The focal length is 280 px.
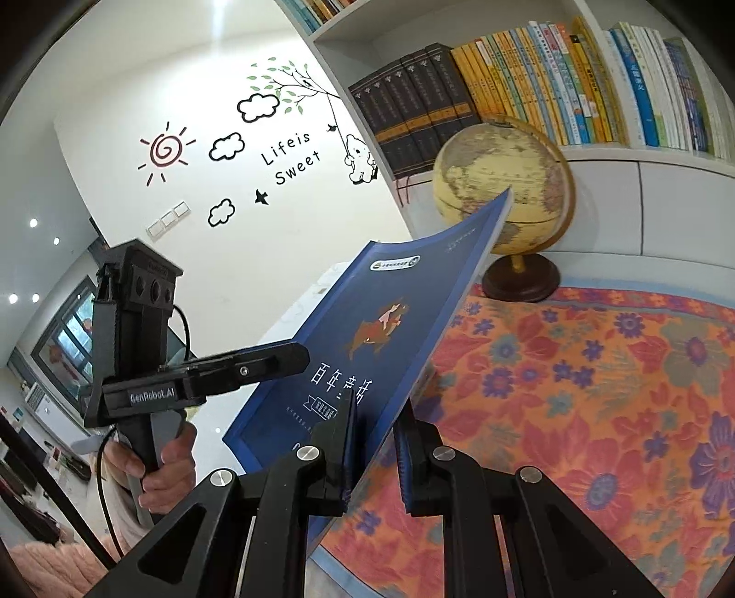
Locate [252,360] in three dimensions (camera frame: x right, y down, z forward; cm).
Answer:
(-6.5, 1.9, 14.7)

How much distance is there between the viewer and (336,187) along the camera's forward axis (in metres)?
1.83

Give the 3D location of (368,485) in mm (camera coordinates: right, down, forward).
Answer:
(-3, 176, 279)

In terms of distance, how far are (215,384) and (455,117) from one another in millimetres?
523

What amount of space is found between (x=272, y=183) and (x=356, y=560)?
1773 mm

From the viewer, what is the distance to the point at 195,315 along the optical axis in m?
1.27

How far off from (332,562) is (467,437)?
19.9 centimetres

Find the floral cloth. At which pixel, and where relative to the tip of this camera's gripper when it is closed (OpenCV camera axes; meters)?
(597, 391), offset (0.242, 0.034, 0.098)

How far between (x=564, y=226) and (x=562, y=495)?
0.38 meters

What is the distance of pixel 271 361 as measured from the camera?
0.499 feet

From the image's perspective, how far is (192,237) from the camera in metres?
1.20

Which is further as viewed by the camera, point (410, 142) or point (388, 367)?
point (410, 142)

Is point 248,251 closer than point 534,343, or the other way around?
point 534,343

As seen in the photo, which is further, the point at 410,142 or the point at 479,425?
the point at 410,142

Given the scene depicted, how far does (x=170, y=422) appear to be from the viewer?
0.513 feet

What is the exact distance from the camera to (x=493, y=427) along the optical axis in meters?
0.27

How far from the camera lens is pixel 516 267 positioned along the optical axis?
1.343ft

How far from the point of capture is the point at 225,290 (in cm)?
137.7
